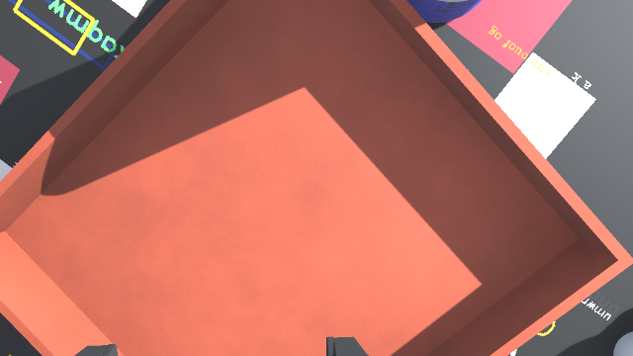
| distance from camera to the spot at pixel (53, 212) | 25.0 cm |
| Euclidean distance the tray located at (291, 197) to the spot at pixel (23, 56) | 16.9 cm |
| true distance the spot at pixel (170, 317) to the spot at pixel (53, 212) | 9.1 cm |
